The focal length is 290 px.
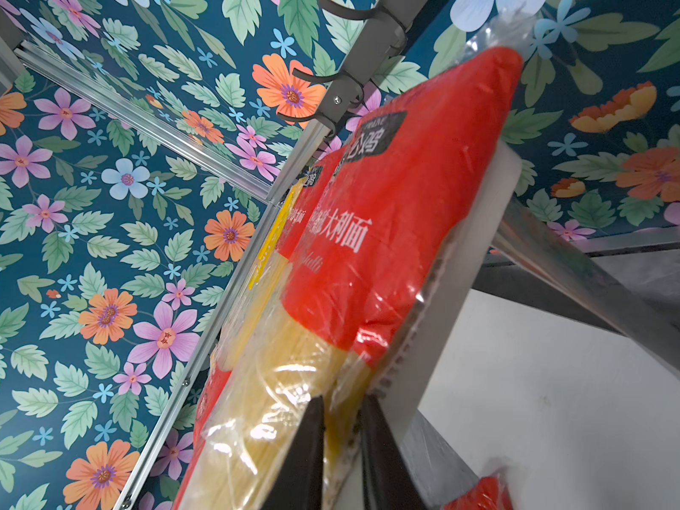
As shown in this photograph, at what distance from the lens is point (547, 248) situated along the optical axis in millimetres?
132

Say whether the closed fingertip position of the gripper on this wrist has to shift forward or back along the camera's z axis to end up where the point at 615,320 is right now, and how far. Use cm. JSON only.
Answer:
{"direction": "forward", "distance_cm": 5.1}

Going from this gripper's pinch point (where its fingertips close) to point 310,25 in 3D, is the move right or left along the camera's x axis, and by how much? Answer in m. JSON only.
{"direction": "left", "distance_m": 0.032}

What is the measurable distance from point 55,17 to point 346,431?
71.1 cm

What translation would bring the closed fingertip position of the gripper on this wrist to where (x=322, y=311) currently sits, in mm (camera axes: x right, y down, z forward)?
(-5, -29, 4)

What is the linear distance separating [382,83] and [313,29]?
0.095 meters

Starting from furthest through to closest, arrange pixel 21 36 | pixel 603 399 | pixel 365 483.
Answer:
pixel 21 36 → pixel 603 399 → pixel 365 483

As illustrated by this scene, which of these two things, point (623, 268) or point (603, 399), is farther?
point (623, 268)

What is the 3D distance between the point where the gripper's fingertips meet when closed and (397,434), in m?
0.021

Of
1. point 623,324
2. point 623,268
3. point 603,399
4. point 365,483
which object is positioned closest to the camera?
point 365,483

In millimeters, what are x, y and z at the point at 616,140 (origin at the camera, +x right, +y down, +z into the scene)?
(282, -111, 286)

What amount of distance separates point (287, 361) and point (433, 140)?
0.297ft

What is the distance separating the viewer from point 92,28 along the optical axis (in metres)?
0.436

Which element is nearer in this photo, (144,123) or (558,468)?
(558,468)

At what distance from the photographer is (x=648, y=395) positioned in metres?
0.245

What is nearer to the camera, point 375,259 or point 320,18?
point 375,259

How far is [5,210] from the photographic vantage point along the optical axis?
1.806 feet

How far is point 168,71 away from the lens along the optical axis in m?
0.458

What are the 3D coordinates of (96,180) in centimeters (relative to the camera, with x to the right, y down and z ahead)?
(-52.4, -15.1, 61.0)

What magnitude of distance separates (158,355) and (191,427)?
16.7 cm

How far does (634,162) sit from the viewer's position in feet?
0.976

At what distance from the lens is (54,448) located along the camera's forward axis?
54.6cm

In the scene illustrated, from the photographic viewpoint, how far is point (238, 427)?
4.54 inches

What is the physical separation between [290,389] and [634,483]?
0.314 metres

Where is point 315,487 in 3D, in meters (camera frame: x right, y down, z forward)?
(-0.006, 0.052, 0.069)

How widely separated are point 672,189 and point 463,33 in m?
0.281

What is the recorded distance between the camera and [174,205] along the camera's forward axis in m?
0.664
